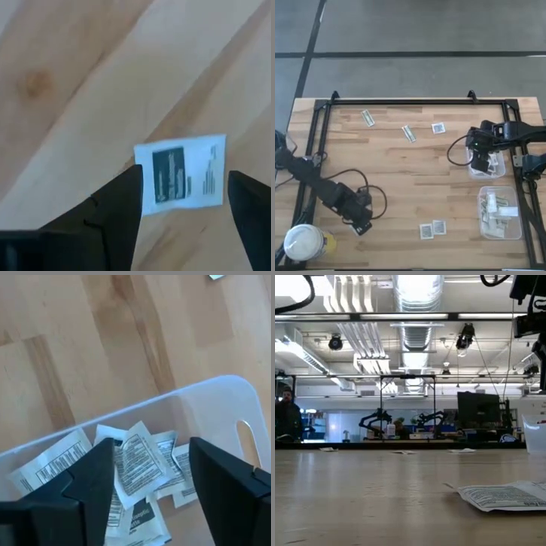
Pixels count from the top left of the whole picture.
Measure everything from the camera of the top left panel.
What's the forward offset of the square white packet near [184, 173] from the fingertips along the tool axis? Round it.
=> 4cm
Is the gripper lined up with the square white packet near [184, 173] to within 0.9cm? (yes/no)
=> no
